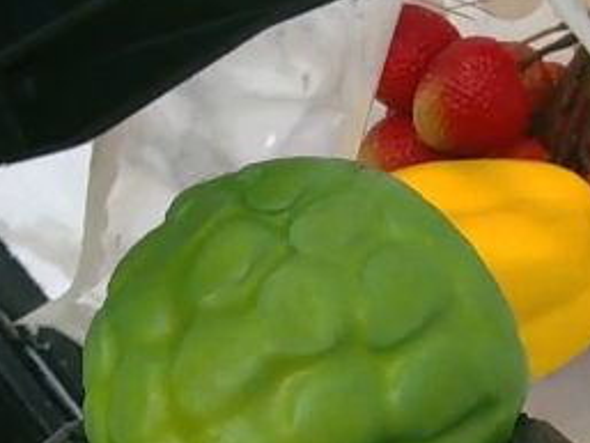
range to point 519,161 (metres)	0.290
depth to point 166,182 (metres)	0.451
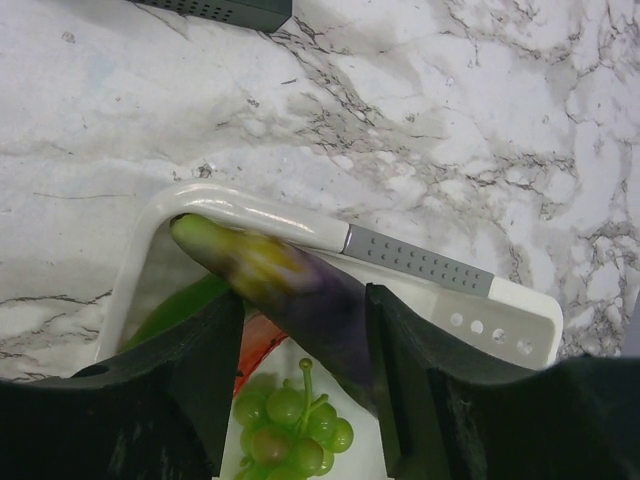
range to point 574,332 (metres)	0.364
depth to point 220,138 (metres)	0.191
